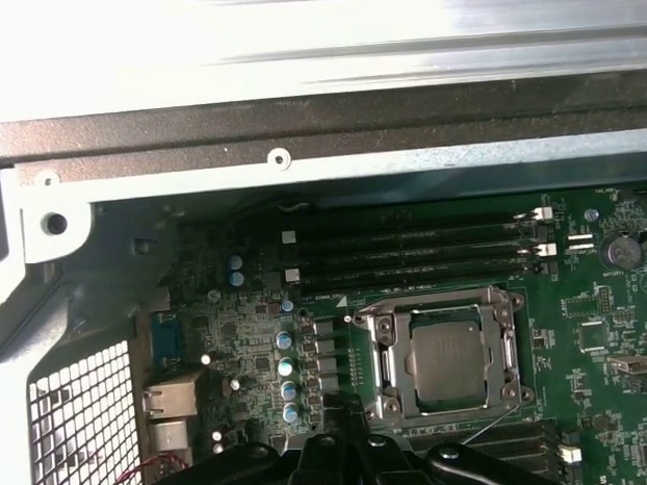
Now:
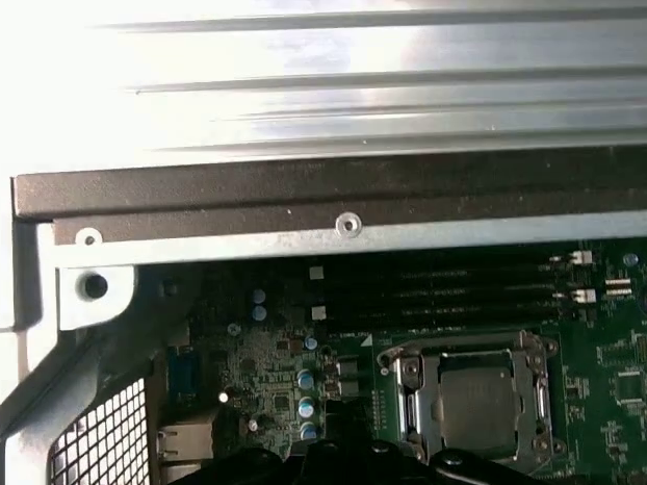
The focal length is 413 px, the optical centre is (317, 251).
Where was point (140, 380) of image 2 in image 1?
[124, 342]
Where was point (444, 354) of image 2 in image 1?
[415, 311]
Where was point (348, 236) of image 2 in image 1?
[280, 170]
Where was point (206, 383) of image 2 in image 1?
[190, 348]
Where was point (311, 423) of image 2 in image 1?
[291, 381]
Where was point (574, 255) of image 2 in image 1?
[536, 211]
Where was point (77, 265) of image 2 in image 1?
[38, 204]
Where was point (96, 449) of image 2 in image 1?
[80, 399]
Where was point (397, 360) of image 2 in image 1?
[371, 319]
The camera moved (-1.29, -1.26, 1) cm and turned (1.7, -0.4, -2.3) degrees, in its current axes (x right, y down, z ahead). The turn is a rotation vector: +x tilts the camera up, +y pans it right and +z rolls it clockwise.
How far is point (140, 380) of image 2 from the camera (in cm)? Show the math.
In image 1: (124, 342)
Lens distortion: small
Without the rotation = (124, 342) rotated by (-1.7, 0.4, 2.3) degrees = (122, 347)
Disparity in y = 347 − 380 = -33 px
Pixels from centre = 347 − 251 = 96 px
Depth = (focal length × move down − pixels from centre × move ahead) ÷ disparity = (413 × (-1.26) − 96 × 1) ÷ (-33) = (-520.38 − 96) ÷ (-33) = -616.38 ÷ (-33) = 18.7 cm
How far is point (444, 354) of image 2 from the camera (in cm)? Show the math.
In image 1: (415, 311)
Lens distortion: small
Without the rotation = (415, 311) rotated by (-1.7, 0.4, 2.3) degrees = (416, 328)
Disparity in x = 416 − 444 = -28 px
Pixels from centre = 416 − 317 = 99 px
Depth = (focal length × move right − pixels from centre × move ahead) ÷ disparity = (413 × (-1.29) − 99 × 1) ÷ (-28) = (-532.77 − 99) ÷ (-28) = -631.77 ÷ (-28) = 22.6 cm
